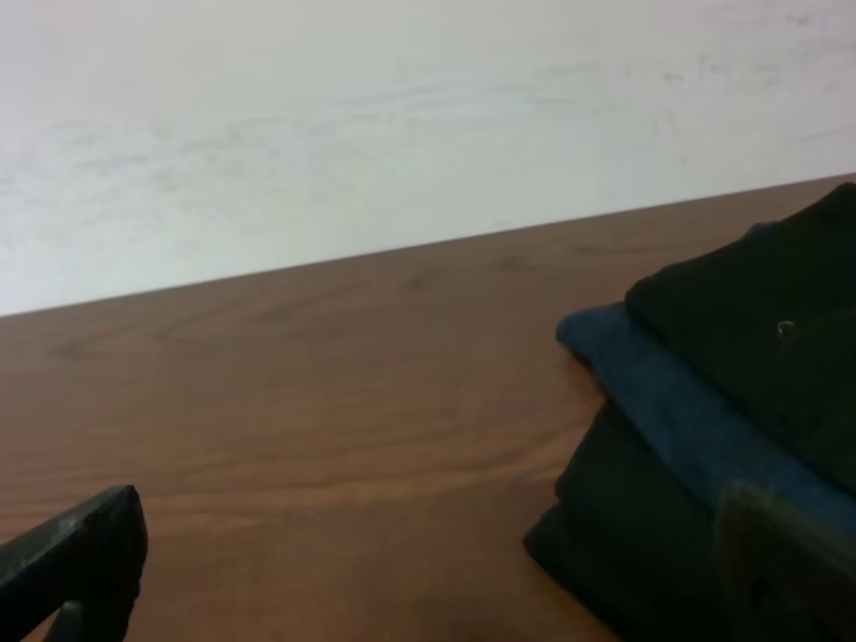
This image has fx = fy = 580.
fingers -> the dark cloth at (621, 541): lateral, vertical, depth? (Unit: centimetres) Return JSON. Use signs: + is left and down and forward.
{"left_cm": -8.9, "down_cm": 13.0, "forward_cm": 12.6}
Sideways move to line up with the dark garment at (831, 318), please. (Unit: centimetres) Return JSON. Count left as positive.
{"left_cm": -23.1}
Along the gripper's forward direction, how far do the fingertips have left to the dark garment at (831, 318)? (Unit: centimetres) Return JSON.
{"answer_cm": 22.8}
